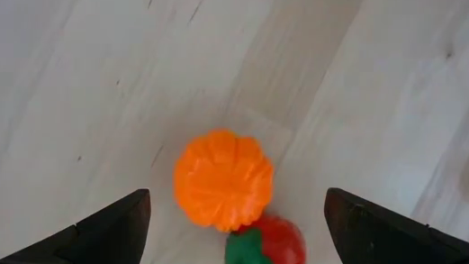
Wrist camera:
Query: Is the straight-line separation between the red tomato seen at column 264, row 258 and the gripper's fingertips more than 2.7 centimeters? Return JSON.
Result: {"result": true}
Query: Up or down in the image: which way must the red tomato seen at column 264, row 258 move to reach the orange pumpkin seen at column 223, row 178? Return JSON.
Result: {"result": "up"}
